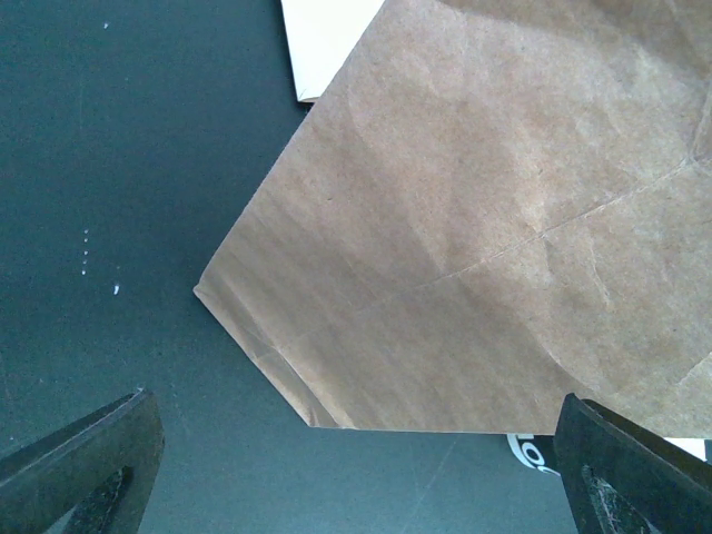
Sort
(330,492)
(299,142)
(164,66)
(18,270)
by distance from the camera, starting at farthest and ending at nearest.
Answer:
(164,66) > (330,492) > (18,270) > (299,142)

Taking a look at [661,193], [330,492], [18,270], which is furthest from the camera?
[330,492]

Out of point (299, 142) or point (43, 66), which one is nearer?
point (299, 142)

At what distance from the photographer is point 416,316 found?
0.149 m

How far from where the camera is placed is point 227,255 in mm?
218

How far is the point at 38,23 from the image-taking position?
0.296 metres

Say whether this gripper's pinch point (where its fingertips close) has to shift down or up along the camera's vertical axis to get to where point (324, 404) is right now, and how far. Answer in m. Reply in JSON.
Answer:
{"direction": "down", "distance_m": 0.043}

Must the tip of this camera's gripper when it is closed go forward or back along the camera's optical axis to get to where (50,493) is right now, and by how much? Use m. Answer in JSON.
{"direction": "back", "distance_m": 0.033}

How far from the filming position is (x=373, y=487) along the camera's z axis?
0.964 feet

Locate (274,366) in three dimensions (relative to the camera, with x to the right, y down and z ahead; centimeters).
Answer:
(-5.0, 5.8, 26.3)

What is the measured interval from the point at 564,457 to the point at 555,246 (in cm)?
4.7

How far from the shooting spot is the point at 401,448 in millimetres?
313

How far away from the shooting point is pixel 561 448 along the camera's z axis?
0.306 ft

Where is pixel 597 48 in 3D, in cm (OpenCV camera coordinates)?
(4.2, -3.9, 7.5)

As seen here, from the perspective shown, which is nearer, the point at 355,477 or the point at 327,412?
the point at 327,412

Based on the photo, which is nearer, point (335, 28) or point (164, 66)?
point (164, 66)

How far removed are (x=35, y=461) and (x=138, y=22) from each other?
1.203ft

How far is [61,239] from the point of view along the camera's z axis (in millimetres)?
258

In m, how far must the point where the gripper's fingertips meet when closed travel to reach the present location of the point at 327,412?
0.163

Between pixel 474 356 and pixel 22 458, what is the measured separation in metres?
0.117

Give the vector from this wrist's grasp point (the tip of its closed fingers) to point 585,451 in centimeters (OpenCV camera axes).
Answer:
(4.4, 0.2, -1.3)

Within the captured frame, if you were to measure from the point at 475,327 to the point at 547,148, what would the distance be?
61mm

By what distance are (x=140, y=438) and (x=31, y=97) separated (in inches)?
11.49

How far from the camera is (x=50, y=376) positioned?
234 mm

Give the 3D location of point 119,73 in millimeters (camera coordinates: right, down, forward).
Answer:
(-171, -142, 310)

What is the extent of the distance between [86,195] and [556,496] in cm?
42.3

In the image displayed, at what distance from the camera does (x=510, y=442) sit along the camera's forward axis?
13.88 inches
